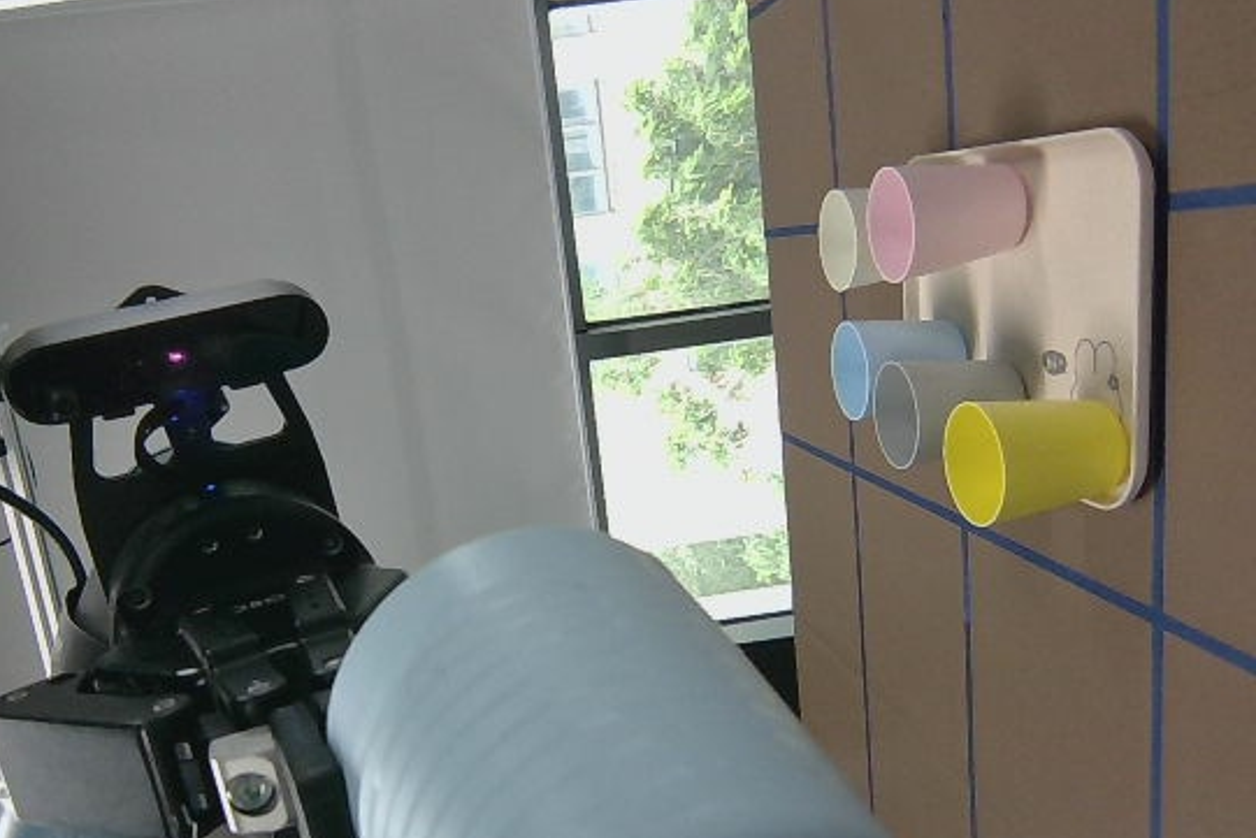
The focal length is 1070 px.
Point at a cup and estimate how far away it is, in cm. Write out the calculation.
Position in the image: (1020, 456)
Opposite edges: (1035, 402), (1038, 511)
Size in pixels = sqrt((1038 - 1035)^2 + (511 - 402)^2) = 109 px
Real size ≈ 6.5 cm
Depth = focal length * real size / size in pixels = 1070 * 6.5 / 109 = 63.8 cm
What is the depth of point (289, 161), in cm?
162.9
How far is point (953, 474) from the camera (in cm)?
68.4
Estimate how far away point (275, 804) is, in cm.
21.7
